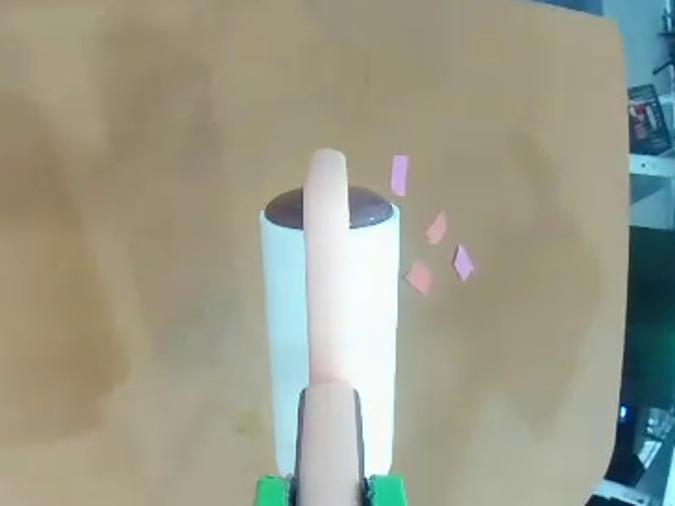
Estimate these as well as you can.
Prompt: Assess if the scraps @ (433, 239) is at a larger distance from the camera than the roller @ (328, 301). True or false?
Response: true

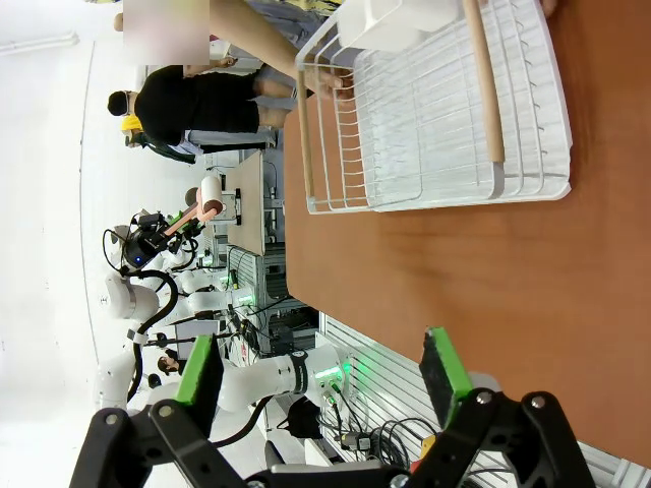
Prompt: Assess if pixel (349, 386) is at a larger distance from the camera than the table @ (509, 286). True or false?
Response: true

